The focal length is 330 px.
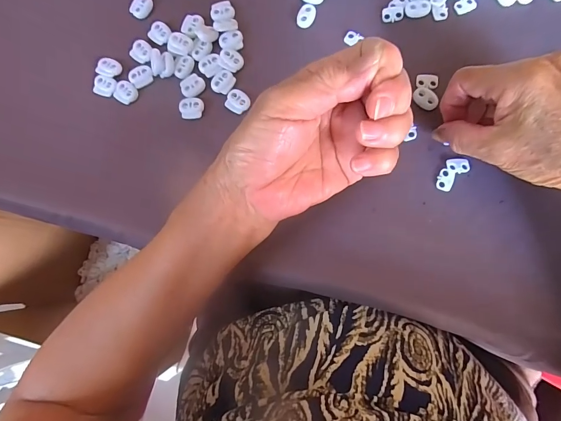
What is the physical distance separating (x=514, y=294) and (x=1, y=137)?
50.6 cm

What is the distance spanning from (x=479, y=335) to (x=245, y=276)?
0.646 feet

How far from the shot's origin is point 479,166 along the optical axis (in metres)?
0.267

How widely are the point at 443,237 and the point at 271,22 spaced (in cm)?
24.9

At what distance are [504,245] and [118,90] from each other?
366 mm

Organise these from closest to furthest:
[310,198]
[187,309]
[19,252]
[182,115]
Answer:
1. [310,198]
2. [187,309]
3. [182,115]
4. [19,252]

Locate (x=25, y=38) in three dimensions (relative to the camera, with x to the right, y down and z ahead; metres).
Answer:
(-0.301, -0.203, 0.412)

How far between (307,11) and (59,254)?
0.672m

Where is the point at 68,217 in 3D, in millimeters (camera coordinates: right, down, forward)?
(-192, 6, 311)

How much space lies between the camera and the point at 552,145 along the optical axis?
0.194 meters

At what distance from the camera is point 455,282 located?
262mm

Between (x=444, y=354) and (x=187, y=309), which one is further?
(x=444, y=354)

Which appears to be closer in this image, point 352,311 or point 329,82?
point 329,82

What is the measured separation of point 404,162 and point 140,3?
0.292 m

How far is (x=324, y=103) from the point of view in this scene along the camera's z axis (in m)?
0.174

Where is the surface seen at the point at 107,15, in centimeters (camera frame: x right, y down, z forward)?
(-24.4, -27.7, 48.8)

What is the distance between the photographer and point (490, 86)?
0.214 meters

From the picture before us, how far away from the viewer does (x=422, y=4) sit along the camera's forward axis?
0.295m

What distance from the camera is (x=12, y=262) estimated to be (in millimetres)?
623

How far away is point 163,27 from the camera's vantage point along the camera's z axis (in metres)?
0.322

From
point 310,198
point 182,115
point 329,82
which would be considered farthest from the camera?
point 182,115

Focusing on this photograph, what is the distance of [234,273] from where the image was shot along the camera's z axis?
267 millimetres

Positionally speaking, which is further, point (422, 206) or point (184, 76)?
point (184, 76)
